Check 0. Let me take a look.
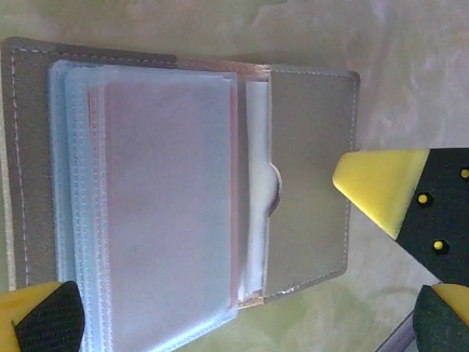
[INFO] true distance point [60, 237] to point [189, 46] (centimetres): 8.0
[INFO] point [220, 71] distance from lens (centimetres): 16.7
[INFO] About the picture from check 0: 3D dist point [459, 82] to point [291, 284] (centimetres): 24.6
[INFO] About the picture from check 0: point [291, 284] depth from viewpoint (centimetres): 20.7
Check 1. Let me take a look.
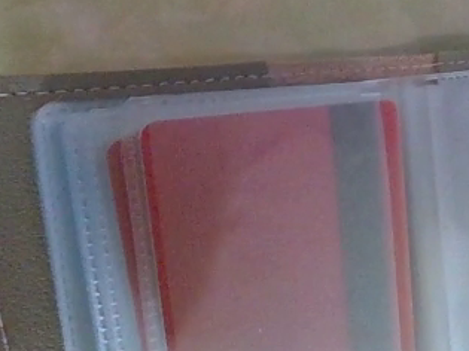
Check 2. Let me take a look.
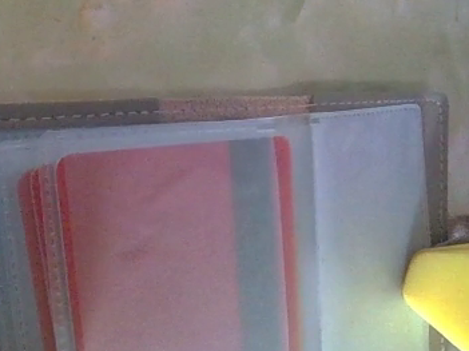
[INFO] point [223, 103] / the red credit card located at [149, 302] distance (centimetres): 5.1
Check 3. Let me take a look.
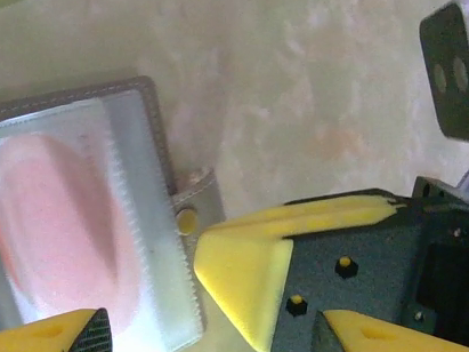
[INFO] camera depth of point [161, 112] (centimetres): 17.2
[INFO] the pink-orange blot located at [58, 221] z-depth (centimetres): 13.3
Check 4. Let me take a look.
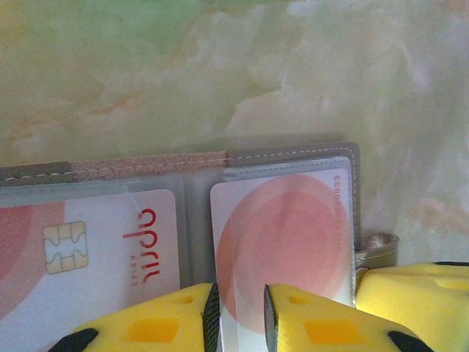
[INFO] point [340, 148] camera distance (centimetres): 12.7
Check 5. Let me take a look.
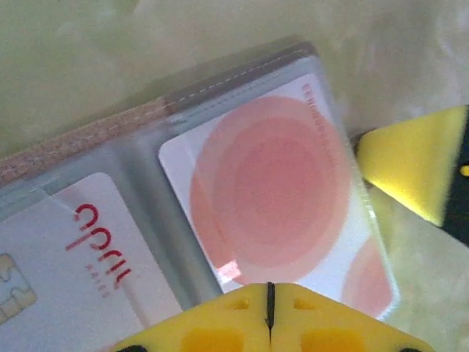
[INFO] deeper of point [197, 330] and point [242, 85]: point [242, 85]
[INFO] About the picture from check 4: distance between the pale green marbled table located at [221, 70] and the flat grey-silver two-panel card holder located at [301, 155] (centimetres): 4.3
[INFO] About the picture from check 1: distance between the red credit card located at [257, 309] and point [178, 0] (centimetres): 6.1
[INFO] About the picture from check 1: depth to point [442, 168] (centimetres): 13.1
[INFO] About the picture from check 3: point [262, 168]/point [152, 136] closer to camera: point [152, 136]
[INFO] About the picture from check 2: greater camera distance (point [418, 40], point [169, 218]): point [418, 40]
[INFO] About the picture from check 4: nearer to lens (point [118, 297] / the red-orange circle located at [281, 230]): point [118, 297]
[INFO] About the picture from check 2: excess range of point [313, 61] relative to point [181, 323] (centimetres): 3.9
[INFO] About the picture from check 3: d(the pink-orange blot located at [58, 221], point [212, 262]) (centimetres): 5.0
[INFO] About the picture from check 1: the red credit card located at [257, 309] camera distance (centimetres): 10.7
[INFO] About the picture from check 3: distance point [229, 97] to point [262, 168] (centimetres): 3.8
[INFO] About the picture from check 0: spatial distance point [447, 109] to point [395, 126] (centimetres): 9.0
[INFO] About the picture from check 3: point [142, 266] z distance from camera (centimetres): 15.3
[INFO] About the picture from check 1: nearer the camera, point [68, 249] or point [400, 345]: point [68, 249]
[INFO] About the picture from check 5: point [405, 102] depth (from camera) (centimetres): 16.9
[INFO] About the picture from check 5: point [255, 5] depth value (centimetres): 12.5
